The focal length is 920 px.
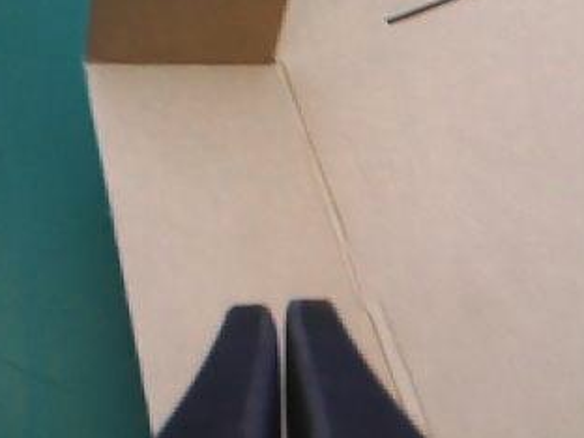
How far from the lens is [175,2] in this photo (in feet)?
1.385

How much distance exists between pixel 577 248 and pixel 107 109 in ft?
0.695

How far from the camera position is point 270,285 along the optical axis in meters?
0.388

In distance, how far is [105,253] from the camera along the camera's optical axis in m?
0.435

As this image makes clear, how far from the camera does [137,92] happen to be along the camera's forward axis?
0.426 m

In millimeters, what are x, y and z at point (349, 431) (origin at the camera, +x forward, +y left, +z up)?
(87, -5, -19)

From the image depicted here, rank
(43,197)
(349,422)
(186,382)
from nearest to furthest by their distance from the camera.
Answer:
1. (349,422)
2. (186,382)
3. (43,197)

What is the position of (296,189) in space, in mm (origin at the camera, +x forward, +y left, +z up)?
(420, -2, 13)

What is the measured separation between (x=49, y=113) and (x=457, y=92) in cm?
21.0

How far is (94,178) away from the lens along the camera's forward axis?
0.455m

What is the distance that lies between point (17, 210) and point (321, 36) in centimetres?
17.5

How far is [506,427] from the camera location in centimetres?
36.3

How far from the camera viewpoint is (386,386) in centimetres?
38.0

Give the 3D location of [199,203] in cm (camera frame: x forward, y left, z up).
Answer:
(40.0, 4.0, 0.7)

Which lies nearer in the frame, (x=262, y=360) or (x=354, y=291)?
(x=262, y=360)

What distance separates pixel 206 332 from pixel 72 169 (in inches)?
5.47

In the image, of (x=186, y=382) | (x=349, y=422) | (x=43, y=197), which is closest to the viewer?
(x=349, y=422)

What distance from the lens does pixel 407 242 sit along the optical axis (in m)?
0.405

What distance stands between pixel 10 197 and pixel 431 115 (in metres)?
0.211

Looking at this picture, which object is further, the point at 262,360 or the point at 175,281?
the point at 175,281

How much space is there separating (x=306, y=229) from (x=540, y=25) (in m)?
0.152

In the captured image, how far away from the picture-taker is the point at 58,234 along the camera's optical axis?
44.5 cm
